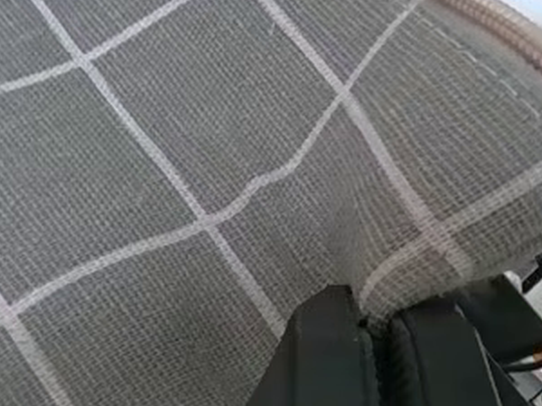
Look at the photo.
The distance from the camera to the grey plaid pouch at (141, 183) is 12.7 centimeters.
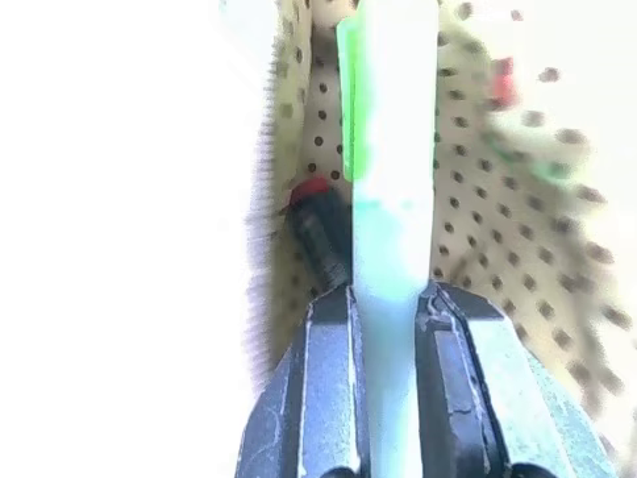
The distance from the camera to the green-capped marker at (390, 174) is 9.6 centimeters.
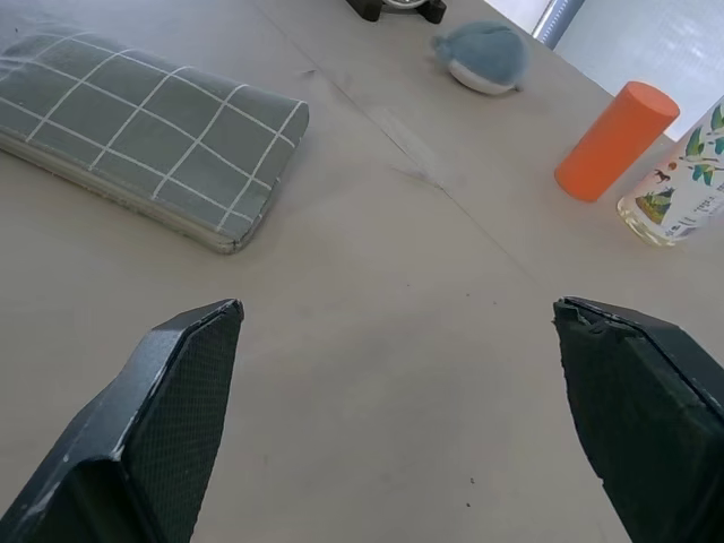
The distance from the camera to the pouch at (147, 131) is 29.2 centimeters.
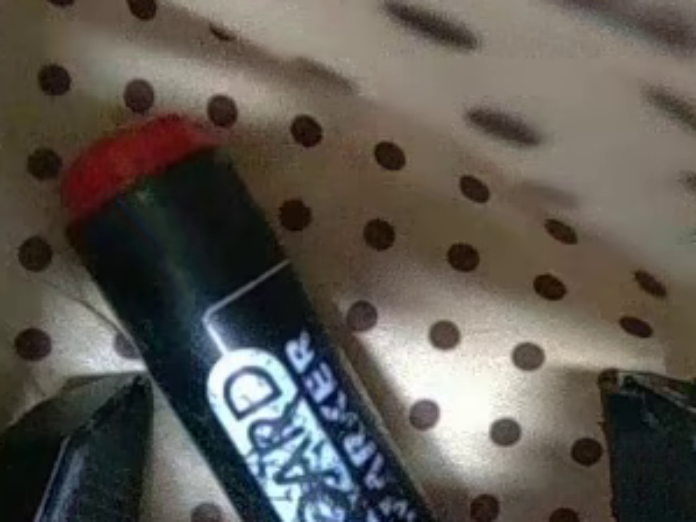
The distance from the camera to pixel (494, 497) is 11.0 centimeters.
